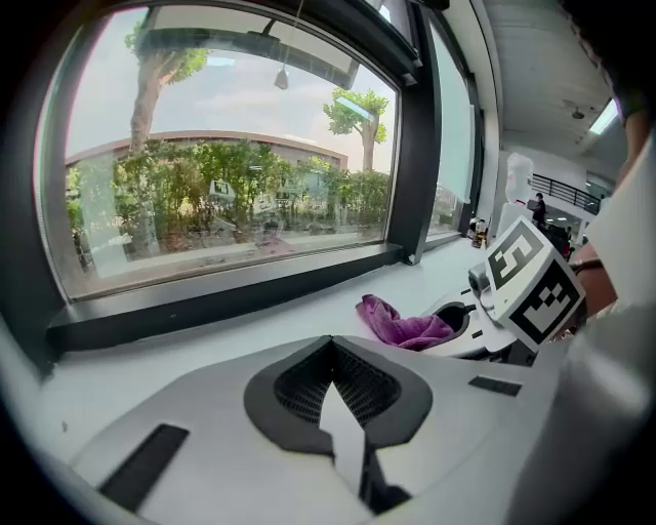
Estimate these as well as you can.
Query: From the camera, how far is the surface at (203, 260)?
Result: 23.7 centimeters
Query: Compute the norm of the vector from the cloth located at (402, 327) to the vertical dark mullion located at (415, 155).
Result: 49.0 centimeters
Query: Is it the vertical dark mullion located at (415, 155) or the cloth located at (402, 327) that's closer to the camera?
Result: the cloth
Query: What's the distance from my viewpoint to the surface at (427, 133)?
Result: 33.6 centimeters
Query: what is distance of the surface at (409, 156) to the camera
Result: 40.1 centimeters
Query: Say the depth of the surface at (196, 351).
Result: 15.0 centimeters
